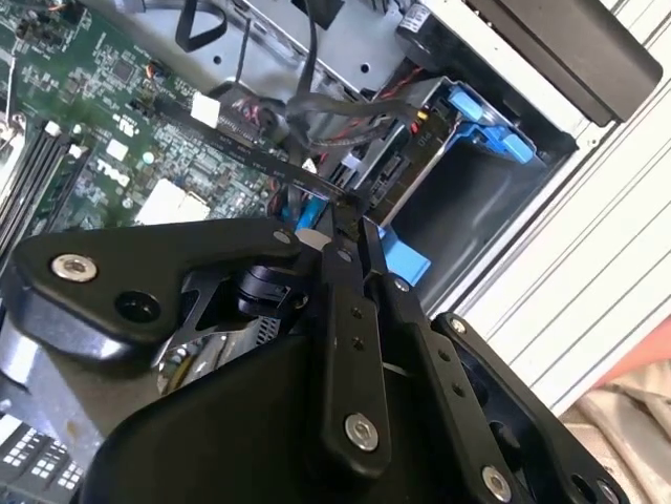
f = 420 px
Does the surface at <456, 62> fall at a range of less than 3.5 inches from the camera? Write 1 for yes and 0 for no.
0
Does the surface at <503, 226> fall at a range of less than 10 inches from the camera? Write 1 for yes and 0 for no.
1
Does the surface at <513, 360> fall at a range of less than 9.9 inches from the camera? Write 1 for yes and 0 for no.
0
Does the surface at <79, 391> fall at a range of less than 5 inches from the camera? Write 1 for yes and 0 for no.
1
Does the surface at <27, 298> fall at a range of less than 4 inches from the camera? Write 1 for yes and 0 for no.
1
